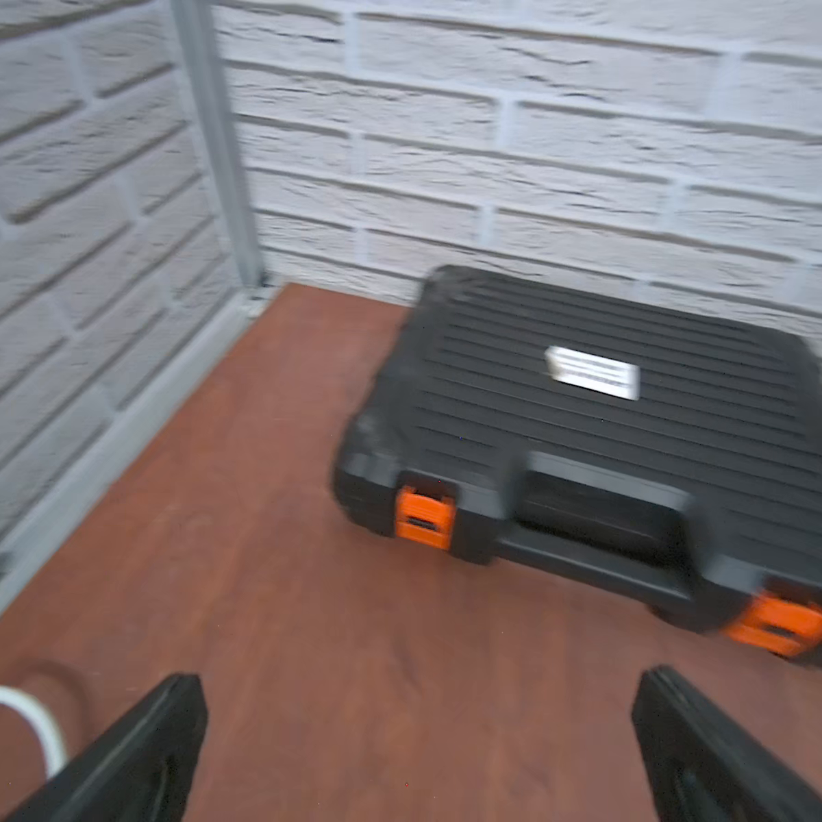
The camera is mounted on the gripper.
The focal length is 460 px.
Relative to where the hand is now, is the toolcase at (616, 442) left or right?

right

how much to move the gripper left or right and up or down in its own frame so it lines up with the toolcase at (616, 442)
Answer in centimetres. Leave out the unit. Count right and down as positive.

[13.5, 7.3]

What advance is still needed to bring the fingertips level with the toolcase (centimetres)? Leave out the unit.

22.1

